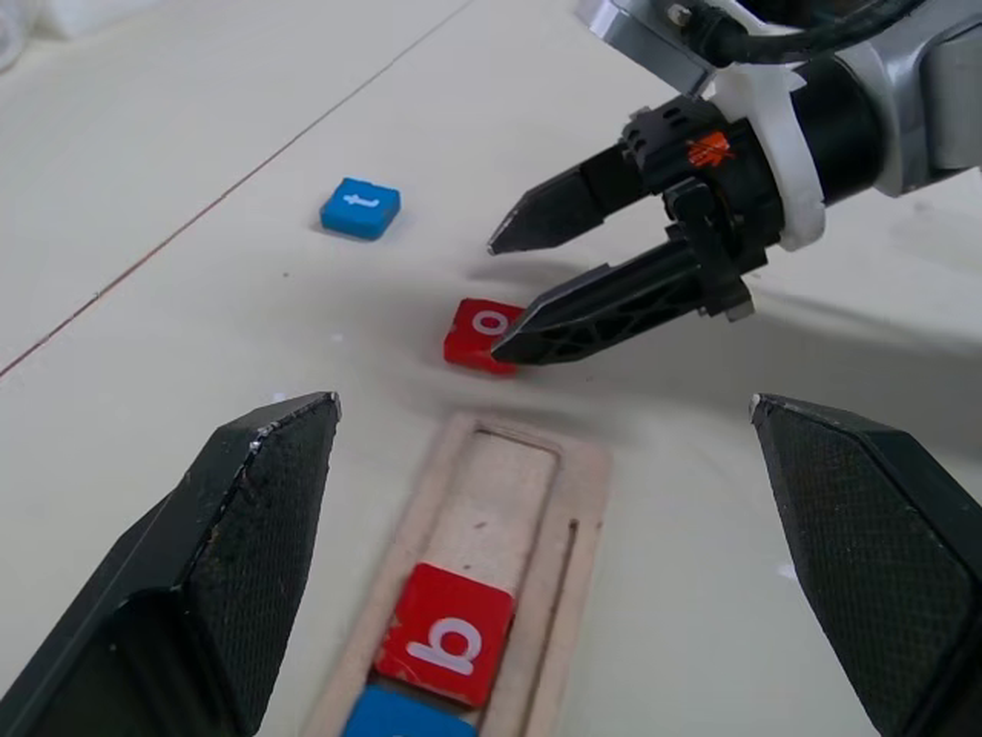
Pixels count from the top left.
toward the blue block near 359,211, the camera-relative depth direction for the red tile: farther
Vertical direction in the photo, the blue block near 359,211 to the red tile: down.
